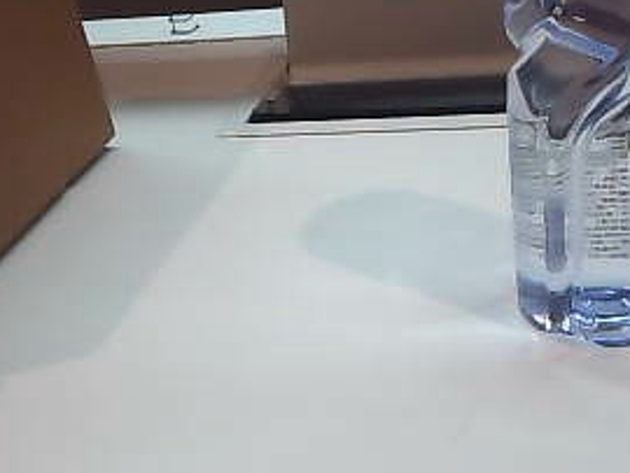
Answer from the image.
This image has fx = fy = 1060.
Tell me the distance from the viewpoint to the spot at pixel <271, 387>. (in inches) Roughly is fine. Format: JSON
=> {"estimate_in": 14}
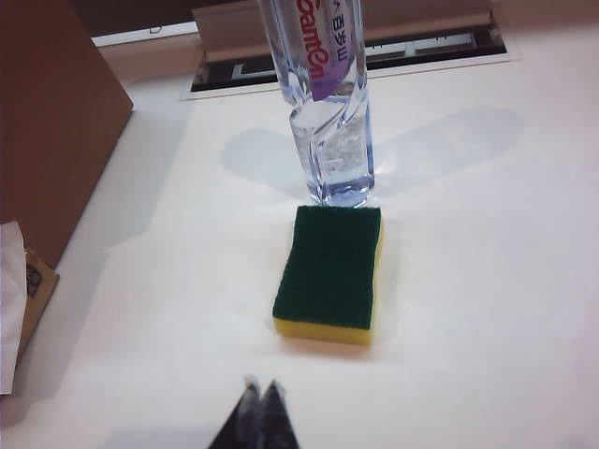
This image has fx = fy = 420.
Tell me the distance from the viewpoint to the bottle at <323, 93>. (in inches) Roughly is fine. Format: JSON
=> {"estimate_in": 11}
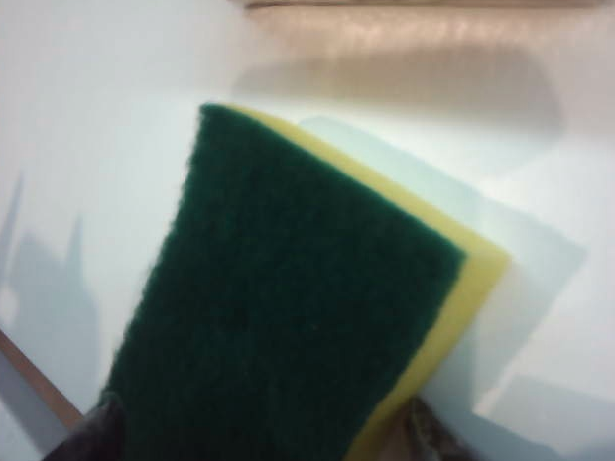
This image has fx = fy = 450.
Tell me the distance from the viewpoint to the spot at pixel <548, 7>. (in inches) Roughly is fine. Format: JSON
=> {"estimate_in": 3}
